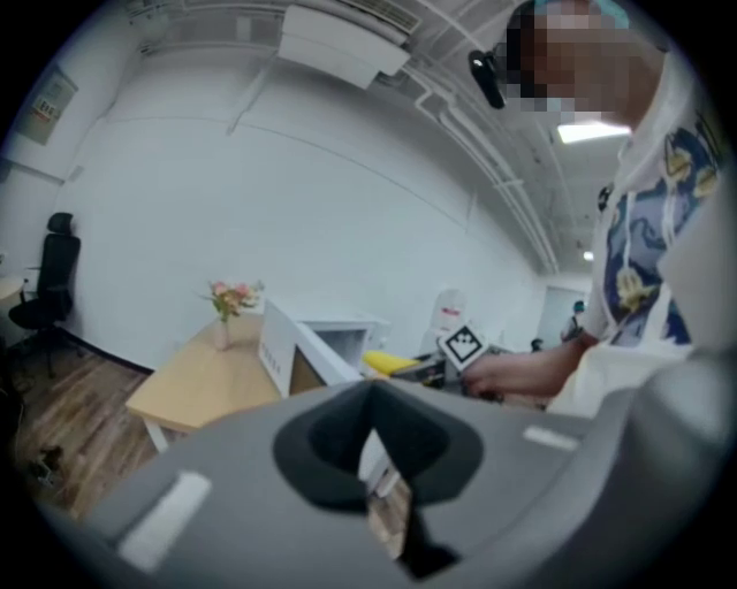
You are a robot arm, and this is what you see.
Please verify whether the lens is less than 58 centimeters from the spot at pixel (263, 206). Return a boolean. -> false
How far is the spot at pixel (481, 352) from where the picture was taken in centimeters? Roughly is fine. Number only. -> 26
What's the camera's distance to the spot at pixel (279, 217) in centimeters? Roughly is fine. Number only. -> 111
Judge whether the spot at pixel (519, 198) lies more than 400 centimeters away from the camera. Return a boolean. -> false
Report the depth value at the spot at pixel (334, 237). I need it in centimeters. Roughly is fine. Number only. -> 130
